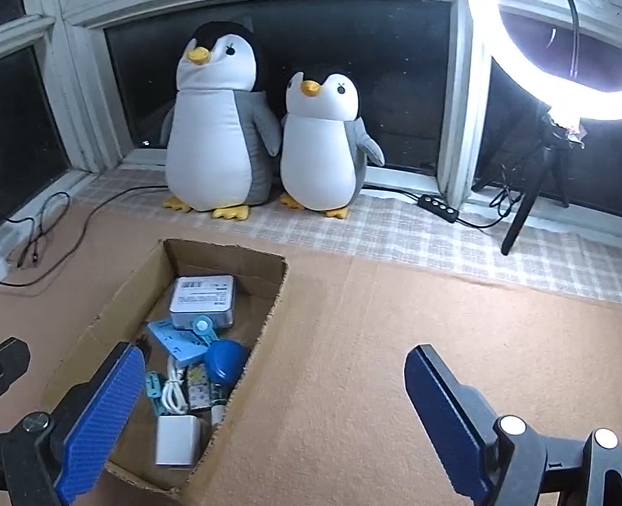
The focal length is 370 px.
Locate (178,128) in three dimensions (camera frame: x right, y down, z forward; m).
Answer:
(-0.197, -0.189, 0.506)

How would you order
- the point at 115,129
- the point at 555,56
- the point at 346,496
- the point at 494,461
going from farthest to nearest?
the point at 115,129 > the point at 555,56 > the point at 346,496 > the point at 494,461

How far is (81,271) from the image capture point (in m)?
0.464

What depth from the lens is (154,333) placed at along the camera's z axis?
1.156 ft

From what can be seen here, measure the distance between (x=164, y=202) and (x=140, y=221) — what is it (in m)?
0.055

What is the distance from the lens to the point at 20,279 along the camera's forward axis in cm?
45.0

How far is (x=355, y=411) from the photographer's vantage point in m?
0.316

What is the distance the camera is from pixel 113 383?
0.085 meters

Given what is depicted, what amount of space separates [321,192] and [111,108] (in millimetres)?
499

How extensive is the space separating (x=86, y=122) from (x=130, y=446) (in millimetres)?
654

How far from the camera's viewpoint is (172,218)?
21.81 inches

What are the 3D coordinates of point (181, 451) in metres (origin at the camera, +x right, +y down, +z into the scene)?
(-0.102, 0.164, 0.256)

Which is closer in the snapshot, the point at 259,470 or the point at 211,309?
the point at 259,470

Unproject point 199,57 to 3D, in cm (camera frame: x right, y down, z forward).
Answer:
(-14.7, -26.7, 43.3)

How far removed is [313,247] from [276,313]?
165 mm

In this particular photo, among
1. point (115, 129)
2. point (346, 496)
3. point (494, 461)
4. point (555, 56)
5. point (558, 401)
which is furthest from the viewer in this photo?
point (115, 129)

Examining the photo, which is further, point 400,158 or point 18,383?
point 400,158

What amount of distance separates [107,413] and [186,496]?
0.198 metres

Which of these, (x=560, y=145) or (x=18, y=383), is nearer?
(x=18, y=383)

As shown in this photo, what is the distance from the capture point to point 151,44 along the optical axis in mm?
556

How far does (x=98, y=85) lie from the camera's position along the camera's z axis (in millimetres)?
596

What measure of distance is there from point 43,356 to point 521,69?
66.7 cm

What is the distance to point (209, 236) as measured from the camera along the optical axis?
518 millimetres
